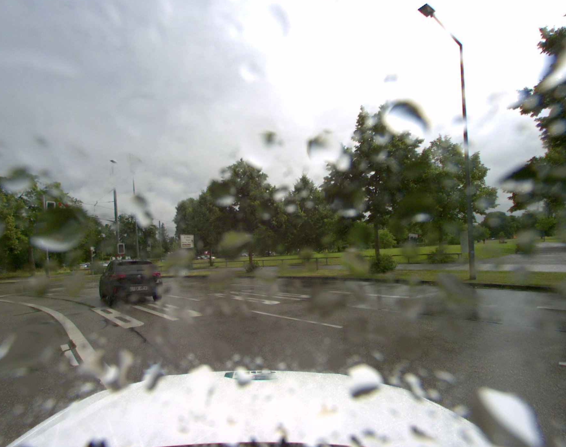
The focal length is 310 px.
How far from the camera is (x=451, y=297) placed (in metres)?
9.63

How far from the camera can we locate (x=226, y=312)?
8.11 m

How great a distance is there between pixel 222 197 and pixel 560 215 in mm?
38068

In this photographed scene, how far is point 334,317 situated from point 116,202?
27.8 metres

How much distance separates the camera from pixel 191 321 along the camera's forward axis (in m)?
7.08

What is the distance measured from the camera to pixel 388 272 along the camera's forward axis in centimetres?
1764

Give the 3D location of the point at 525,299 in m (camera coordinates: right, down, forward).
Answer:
(6.40, 2.06, 9.11)

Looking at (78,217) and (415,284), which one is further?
(78,217)

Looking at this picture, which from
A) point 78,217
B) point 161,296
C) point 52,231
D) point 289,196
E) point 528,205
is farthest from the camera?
point 78,217

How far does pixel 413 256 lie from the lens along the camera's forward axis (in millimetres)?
27579

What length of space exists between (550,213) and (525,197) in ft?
96.9

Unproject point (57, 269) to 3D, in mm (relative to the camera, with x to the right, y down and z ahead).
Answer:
(-33207, 6494, 41888)

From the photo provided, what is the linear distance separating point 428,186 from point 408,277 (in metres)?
4.62

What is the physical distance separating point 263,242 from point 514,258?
51256 millimetres

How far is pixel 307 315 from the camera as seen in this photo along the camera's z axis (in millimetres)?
7441

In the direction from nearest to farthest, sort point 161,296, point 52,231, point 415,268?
point 161,296 → point 415,268 → point 52,231

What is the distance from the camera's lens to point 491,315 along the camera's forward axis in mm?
7227

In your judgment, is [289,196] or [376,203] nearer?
[376,203]

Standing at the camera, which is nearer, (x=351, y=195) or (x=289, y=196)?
(x=351, y=195)

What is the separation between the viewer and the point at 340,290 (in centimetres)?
1217

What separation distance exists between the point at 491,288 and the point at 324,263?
671 inches

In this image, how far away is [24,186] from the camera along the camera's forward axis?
36053 mm

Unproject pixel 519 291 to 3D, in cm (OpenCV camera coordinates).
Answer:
(770, 225, 1126)
